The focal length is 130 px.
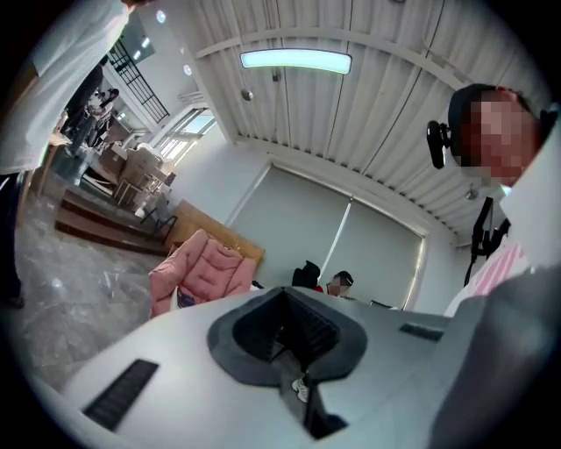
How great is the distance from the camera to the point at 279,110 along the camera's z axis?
152.1 centimetres

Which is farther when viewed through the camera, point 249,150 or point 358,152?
point 249,150

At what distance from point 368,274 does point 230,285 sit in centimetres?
185.1

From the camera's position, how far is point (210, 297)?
0.787 metres

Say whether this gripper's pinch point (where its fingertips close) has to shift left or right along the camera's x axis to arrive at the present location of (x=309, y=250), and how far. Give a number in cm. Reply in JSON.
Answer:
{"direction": "right", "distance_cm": 39.5}

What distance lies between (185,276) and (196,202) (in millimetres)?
1657

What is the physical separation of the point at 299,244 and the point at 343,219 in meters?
0.794

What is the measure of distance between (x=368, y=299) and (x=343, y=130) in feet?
7.676

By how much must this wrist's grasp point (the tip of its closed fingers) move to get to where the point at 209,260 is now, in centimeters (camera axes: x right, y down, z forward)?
(-57.2, 23.3, 82.6)

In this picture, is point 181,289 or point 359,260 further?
point 359,260

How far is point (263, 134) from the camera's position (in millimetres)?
2099

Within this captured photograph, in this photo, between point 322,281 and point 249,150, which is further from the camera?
point 249,150

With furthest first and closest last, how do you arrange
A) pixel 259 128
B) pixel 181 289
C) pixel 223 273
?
pixel 259 128, pixel 223 273, pixel 181 289

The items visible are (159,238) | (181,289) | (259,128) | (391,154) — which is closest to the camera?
(181,289)

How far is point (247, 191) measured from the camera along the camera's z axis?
6.778 ft

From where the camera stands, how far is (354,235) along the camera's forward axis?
186.2 cm

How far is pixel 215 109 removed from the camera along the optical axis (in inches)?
63.48

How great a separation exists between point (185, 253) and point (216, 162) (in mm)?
2147

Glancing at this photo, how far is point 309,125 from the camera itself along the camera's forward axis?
1.558 m

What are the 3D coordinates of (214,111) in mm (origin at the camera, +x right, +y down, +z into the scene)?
(-1127, -1887, 1678)

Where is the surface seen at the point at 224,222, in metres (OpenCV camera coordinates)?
(-0.842, -0.028, 1.874)

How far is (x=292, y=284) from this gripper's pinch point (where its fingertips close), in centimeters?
129.9

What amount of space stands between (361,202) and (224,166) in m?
2.492

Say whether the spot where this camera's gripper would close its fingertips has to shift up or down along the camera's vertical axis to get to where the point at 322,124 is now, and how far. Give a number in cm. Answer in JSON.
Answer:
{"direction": "up", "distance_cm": 136.4}

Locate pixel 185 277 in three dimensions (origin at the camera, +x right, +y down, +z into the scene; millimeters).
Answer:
(-651, 362, 745)

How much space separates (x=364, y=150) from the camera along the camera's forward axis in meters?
1.479

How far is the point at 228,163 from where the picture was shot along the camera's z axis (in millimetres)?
2244
